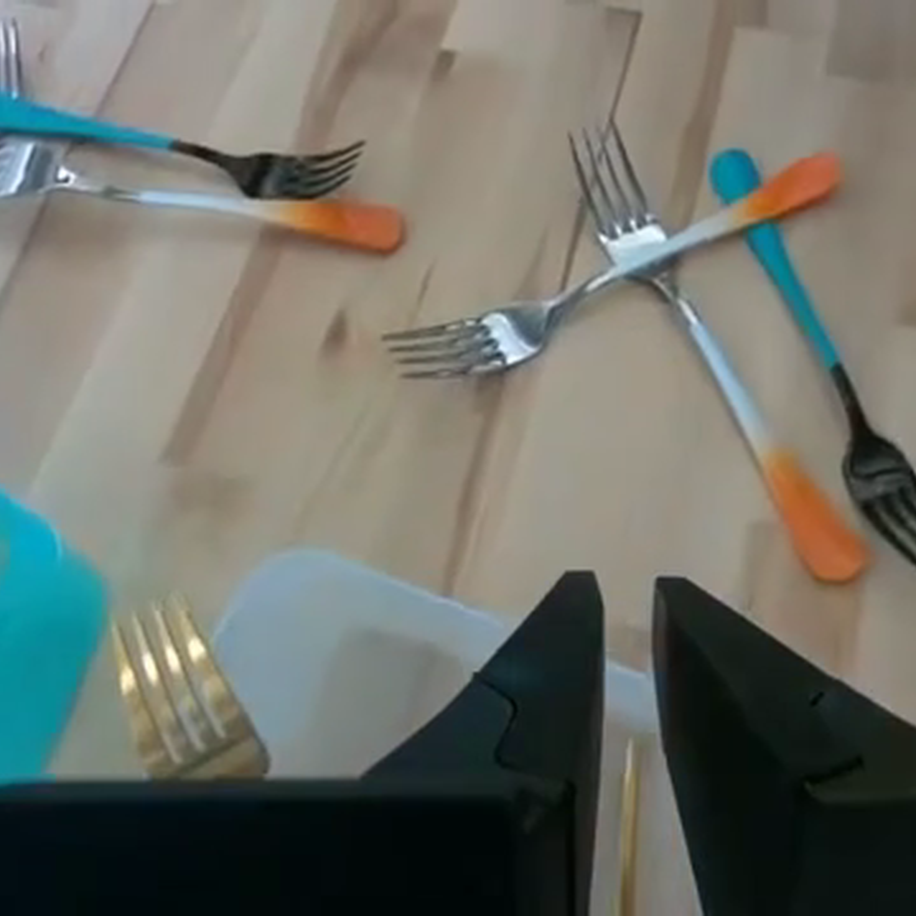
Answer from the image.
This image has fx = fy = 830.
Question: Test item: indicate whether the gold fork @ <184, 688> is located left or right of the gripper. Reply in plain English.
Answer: To reach the gold fork @ <184, 688>, the hand has to go left.

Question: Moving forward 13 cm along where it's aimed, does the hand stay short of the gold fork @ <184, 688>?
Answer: no

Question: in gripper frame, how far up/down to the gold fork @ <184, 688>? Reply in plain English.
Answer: The up/down move of the end effector in its own frame that lines it up with the gold fork @ <184, 688> is 7.0 cm down.

